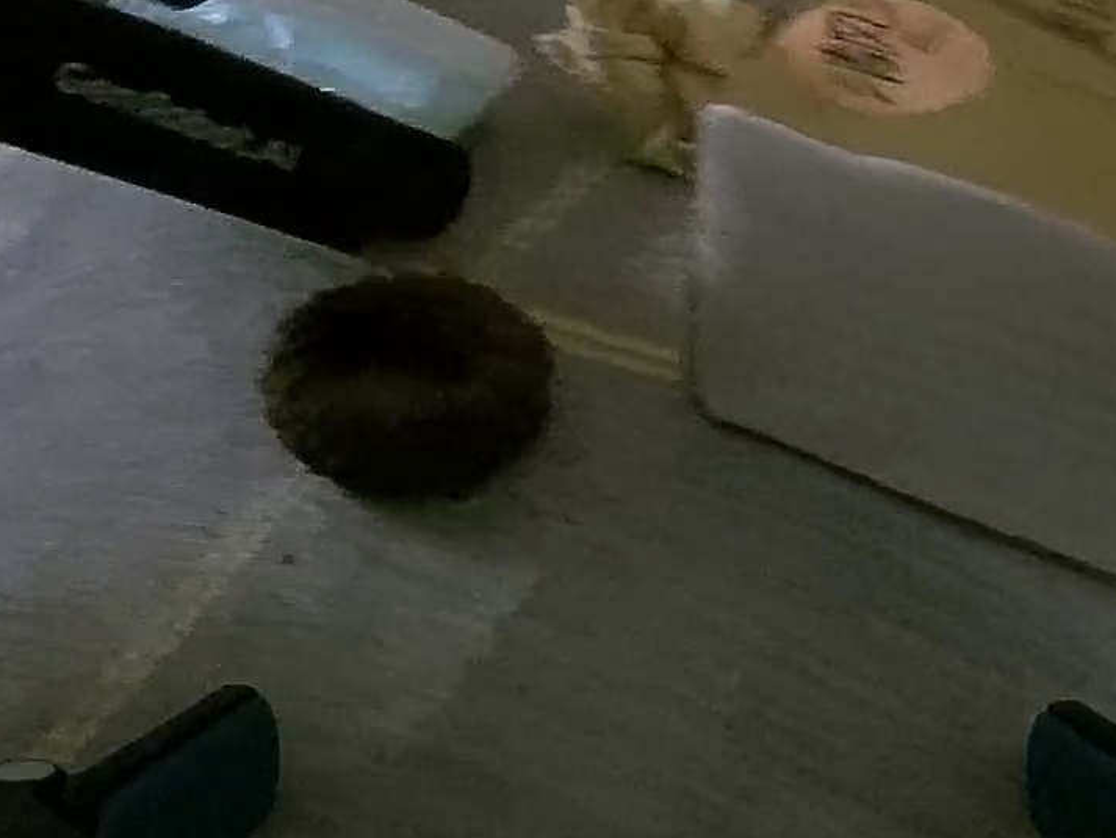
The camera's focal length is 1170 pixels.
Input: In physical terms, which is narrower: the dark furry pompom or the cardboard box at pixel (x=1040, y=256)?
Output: dark furry pompom
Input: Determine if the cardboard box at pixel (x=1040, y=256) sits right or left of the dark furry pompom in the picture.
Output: right
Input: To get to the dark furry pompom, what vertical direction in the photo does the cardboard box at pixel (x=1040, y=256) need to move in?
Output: down
